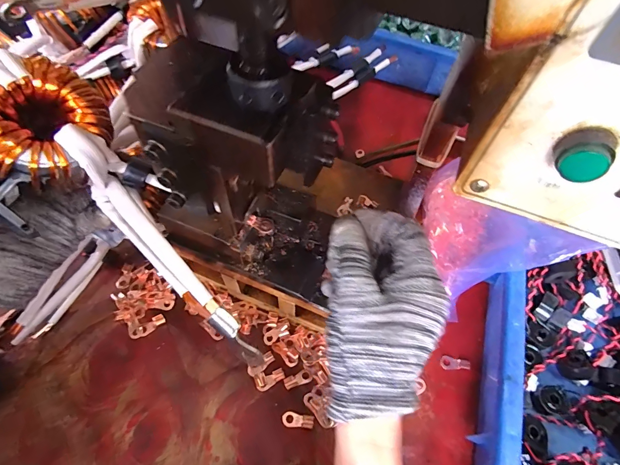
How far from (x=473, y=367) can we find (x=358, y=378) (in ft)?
0.617

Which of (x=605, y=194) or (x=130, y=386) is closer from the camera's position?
(x=605, y=194)

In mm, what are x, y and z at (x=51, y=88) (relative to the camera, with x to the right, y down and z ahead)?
(-167, -93, 223)

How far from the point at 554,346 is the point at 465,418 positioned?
0.368 feet

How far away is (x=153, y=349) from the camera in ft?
1.007

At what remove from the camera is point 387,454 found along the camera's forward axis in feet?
0.586

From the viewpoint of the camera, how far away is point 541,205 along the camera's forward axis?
0.513 feet

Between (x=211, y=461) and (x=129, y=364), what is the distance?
10.9cm

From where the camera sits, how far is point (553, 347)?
31.9cm

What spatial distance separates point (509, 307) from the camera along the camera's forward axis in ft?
0.867

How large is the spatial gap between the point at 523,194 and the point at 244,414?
259 mm

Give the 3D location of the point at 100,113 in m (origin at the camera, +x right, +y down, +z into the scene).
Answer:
(-0.142, -0.081, 0.234)

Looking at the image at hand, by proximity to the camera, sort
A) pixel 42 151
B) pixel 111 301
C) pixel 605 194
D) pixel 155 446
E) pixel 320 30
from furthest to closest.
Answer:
pixel 111 301, pixel 155 446, pixel 42 151, pixel 605 194, pixel 320 30

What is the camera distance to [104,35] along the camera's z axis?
37.7 centimetres

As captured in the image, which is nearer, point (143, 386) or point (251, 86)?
point (251, 86)

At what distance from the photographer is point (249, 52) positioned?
145 millimetres

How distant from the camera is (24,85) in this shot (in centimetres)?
21.5

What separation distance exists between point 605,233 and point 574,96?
72 mm

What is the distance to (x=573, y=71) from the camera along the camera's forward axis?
0.112 meters

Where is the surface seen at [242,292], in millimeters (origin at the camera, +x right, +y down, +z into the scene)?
(-64, 57, 327)

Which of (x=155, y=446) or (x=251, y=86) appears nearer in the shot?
(x=251, y=86)

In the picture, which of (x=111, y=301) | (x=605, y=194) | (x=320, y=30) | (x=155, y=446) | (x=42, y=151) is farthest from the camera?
(x=111, y=301)

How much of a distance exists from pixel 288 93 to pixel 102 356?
0.285 m
